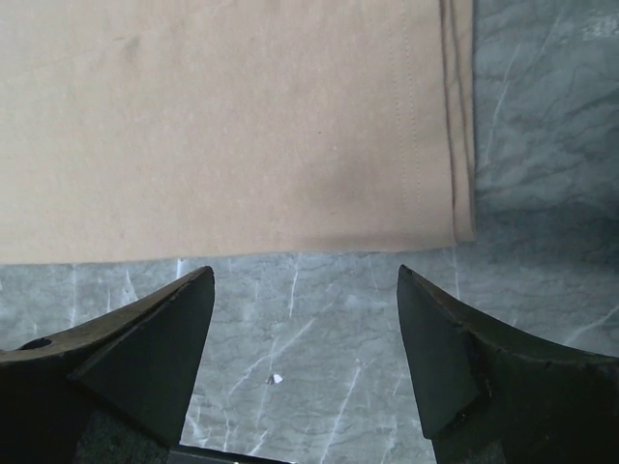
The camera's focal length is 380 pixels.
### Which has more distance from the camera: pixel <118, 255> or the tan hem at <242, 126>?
pixel <118, 255>

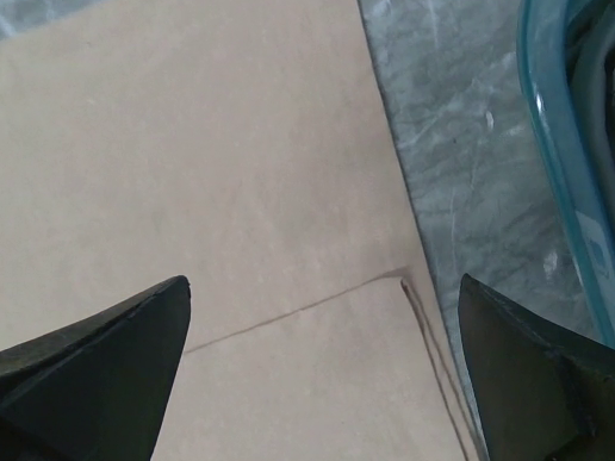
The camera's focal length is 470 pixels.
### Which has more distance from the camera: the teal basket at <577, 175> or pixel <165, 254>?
pixel <165, 254>

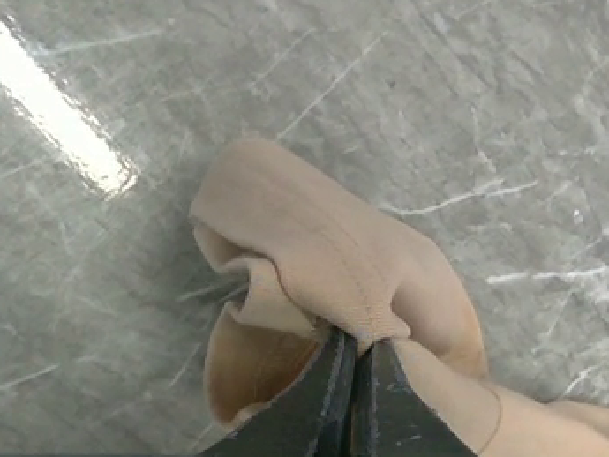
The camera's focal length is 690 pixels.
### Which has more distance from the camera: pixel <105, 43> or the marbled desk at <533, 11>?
marbled desk at <533, 11>

